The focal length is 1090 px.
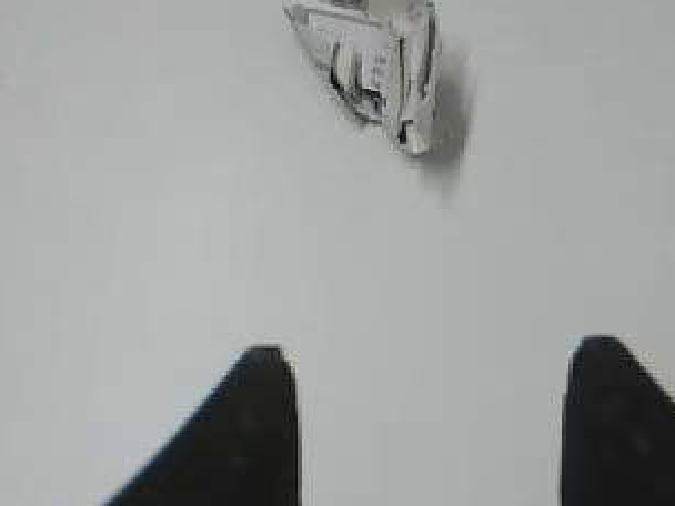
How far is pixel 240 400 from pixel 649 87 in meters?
0.267

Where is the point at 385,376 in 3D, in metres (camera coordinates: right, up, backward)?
(0.014, -0.035, -0.310)

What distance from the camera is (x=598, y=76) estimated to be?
1.121 ft

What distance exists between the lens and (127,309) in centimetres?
32.4

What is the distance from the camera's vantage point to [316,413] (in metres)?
0.308

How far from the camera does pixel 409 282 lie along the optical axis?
12.59 inches

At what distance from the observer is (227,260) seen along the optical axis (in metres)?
0.327

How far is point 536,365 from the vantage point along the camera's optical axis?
12.11 inches

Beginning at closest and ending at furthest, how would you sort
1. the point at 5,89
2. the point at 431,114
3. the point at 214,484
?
the point at 214,484 < the point at 431,114 < the point at 5,89

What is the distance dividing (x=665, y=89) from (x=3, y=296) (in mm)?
210

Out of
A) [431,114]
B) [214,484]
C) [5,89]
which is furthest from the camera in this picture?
[5,89]

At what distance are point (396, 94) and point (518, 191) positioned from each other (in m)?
0.048

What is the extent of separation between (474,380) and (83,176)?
13.4 cm

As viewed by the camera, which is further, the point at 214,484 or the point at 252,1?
the point at 252,1

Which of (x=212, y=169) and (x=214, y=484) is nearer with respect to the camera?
(x=214, y=484)

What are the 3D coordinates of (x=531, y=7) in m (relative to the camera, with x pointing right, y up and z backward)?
(0.064, 0.081, -0.354)

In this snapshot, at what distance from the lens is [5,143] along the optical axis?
1.142 feet

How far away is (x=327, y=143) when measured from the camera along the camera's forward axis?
339mm

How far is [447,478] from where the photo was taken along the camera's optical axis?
298 mm

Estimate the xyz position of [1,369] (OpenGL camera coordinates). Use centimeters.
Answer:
(-9.4, -3.2, -32.0)

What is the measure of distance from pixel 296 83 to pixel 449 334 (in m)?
0.097

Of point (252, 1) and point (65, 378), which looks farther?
point (252, 1)
